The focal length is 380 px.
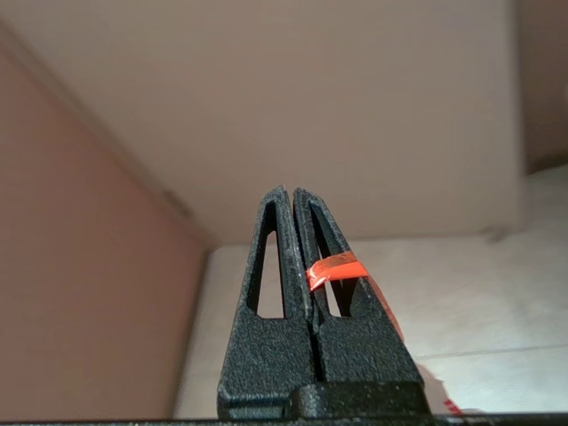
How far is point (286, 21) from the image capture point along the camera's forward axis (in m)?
0.69

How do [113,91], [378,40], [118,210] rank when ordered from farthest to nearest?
[118,210], [113,91], [378,40]

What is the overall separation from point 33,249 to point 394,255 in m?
0.94

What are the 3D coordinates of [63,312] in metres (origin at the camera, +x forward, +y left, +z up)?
(0.874, 0.527, -0.237)

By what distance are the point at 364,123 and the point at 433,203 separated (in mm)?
293

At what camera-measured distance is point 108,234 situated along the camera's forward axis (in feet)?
3.50

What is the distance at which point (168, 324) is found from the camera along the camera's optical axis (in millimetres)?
1191

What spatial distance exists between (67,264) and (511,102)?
103.4 centimetres

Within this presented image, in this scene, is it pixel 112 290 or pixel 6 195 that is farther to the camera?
pixel 112 290

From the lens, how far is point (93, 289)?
97.1cm

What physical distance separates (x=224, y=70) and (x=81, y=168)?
0.52 meters

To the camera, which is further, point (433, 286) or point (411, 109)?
point (433, 286)

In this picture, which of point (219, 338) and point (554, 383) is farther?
point (219, 338)

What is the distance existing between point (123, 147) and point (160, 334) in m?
0.57

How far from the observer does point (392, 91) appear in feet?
2.50

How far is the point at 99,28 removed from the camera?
74.4cm

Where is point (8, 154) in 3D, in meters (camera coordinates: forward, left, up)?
(0.835, 0.634, 0.135)

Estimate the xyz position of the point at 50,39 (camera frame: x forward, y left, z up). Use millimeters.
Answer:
(780, 499, 371)

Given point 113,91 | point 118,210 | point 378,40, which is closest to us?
point 378,40

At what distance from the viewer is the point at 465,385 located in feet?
2.75

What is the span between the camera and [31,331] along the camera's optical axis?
2.608 ft

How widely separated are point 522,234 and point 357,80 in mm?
613

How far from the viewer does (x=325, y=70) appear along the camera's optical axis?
0.76 metres
